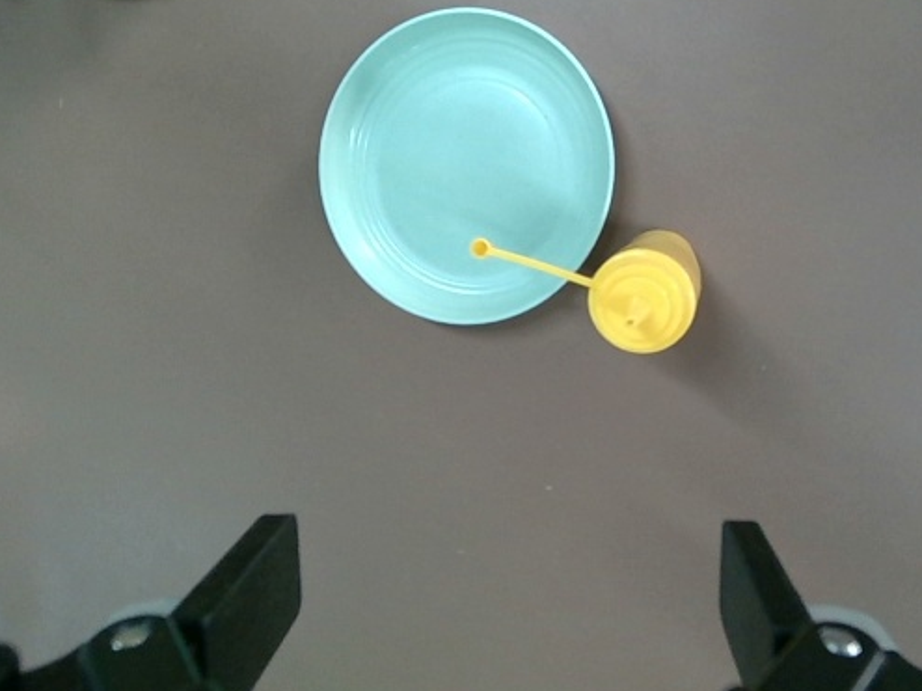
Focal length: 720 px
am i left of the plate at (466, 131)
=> No
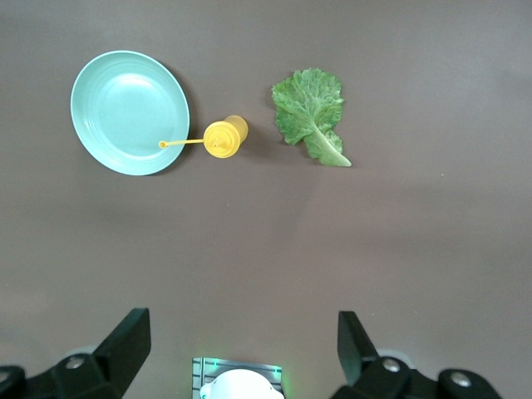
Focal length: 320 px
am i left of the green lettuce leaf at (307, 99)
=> Yes
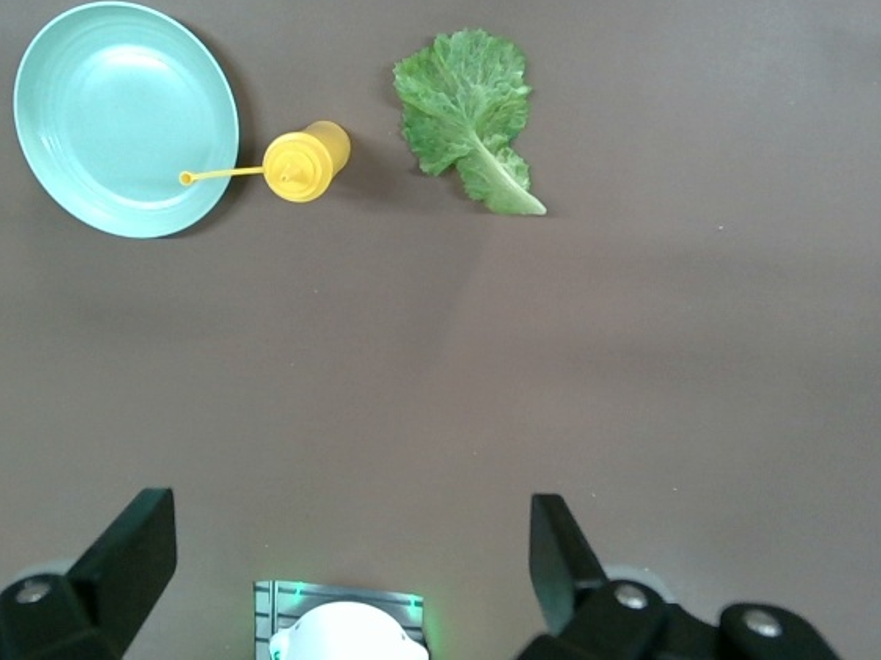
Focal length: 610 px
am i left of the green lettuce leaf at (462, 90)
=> Yes
